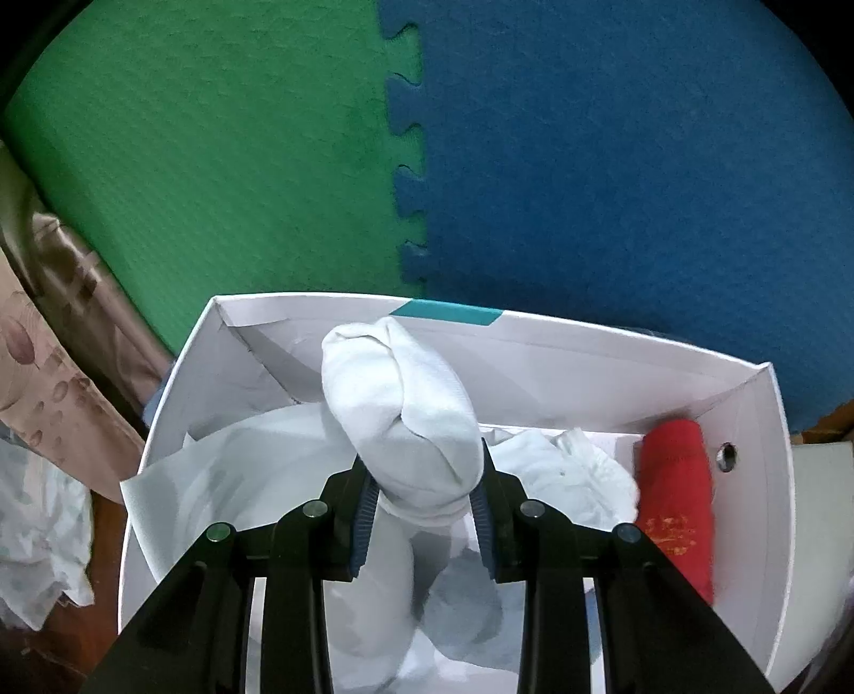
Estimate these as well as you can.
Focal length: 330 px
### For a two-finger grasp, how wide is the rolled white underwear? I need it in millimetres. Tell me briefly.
Close to 38 mm.

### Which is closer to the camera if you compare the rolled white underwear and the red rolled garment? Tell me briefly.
The rolled white underwear, by the look of it.

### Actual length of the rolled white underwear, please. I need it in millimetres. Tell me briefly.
close to 76 mm

